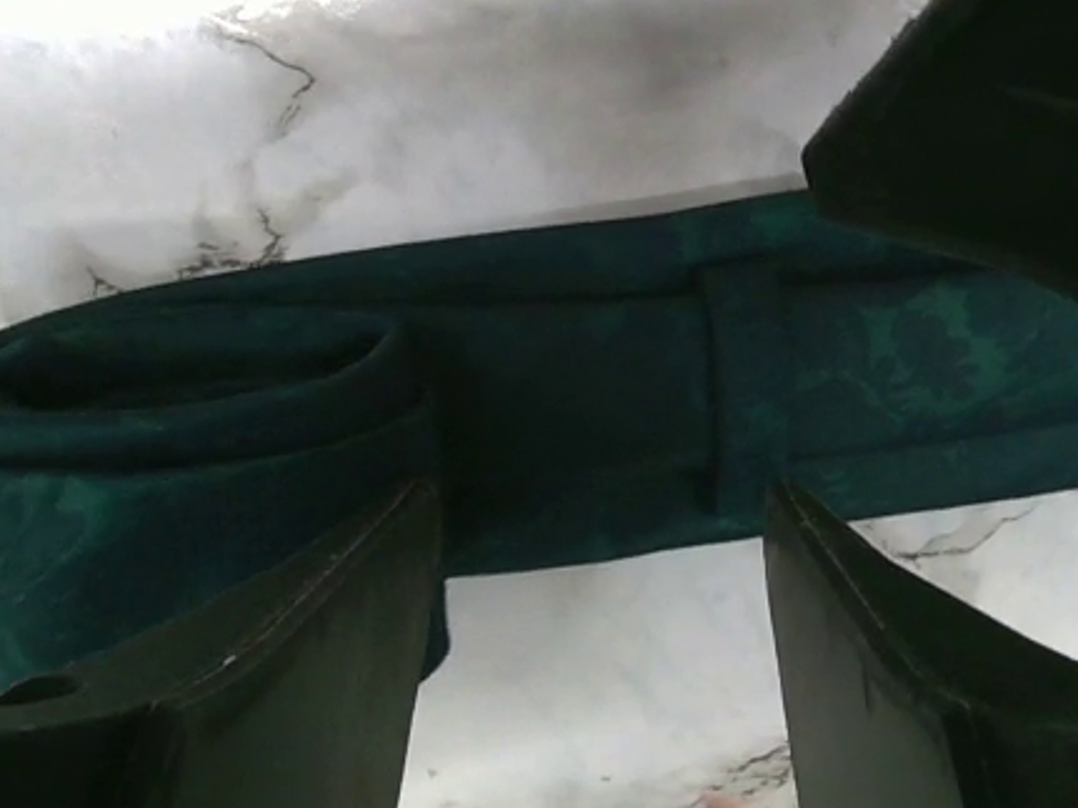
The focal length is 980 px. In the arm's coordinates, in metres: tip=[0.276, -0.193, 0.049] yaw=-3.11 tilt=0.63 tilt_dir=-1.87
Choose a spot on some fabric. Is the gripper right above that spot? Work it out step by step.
Fabric: pixel (606, 388)
Going straight down, the gripper lands at: (568, 451)
Error right in the picture ≈ 0.006 m
Error up in the picture ≈ 0.011 m
Picture right, in the arm's axes = (cos(yaw), sin(yaw)) = (cos(-3.11), sin(-3.11)) = (-1.000, -0.032)
Picture up, in the arm's axes = (-sin(yaw), cos(yaw)) = (0.032, -1.000)
Move = error right × picture right + error up × picture up = 0.006 × (-1.000, -0.032) + 0.011 × (0.032, -1.000) = (-0.006, -0.011) m
Goal = tip + move = (0.276, -0.193) + (-0.006, -0.011) = (0.270, -0.204) m
Distance to move = √((-0.006)² + (-0.011)²) = 0.013 m
Lined up (within 0.02 m)? 0.013 < 0.02, so yes
